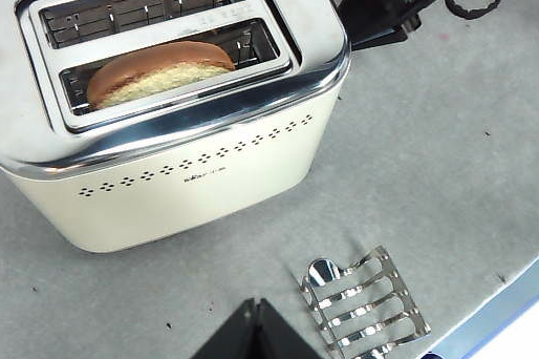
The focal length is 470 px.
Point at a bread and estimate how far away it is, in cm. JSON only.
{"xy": [160, 68], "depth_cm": 30.5}
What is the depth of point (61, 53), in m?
0.301
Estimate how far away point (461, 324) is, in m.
0.454
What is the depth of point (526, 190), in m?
0.502
